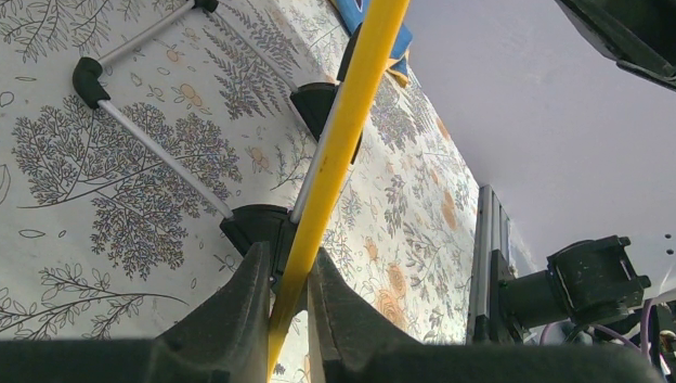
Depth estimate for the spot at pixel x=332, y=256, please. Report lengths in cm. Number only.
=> 33.6
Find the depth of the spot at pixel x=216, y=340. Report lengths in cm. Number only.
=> 7.3
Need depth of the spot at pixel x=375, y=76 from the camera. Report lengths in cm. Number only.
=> 9.2
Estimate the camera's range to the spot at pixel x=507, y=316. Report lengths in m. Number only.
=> 0.554
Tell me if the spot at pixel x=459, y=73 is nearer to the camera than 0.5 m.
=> no
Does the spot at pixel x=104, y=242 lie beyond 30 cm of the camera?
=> no
